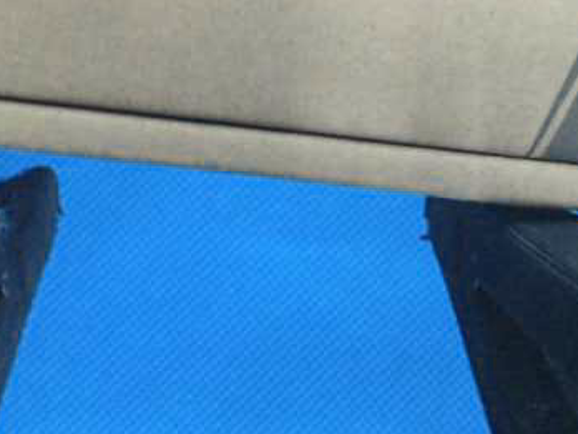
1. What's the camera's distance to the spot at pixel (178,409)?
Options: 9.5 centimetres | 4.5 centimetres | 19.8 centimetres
19.8 centimetres
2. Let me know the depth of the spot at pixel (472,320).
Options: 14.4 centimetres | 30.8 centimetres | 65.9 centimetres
14.4 centimetres
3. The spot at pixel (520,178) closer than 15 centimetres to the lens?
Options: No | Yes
Yes
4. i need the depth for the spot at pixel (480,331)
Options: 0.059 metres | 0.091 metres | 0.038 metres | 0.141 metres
0.141 metres
